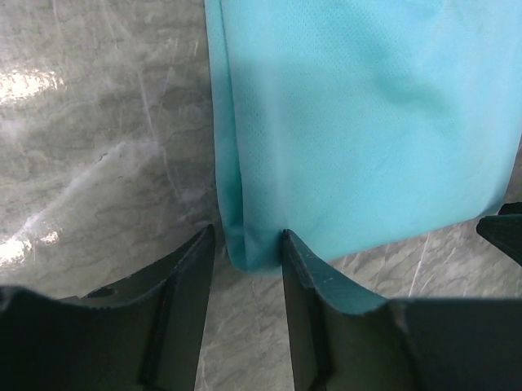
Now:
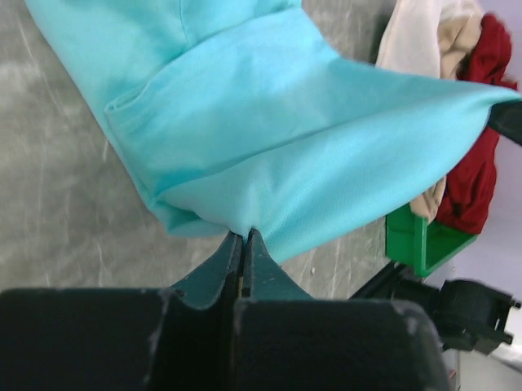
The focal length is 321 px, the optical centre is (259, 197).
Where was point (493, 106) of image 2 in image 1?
moved
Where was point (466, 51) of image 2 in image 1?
out of view
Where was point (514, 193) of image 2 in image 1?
out of view
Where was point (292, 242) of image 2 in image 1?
moved
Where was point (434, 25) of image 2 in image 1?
out of view
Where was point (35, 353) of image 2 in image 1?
on the gripper
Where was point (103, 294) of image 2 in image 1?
on the gripper
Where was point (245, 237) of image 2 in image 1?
on the gripper
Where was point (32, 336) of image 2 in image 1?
on the gripper
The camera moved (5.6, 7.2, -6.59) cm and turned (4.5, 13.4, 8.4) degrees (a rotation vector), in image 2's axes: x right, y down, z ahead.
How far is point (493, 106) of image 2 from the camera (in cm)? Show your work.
Match in image 1: it moved, so can't triangulate
Estimated depth ≈ 20.5 cm
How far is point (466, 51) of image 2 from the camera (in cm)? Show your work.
Match in image 1: out of view, so can't triangulate
Estimated depth ≈ 45.4 cm
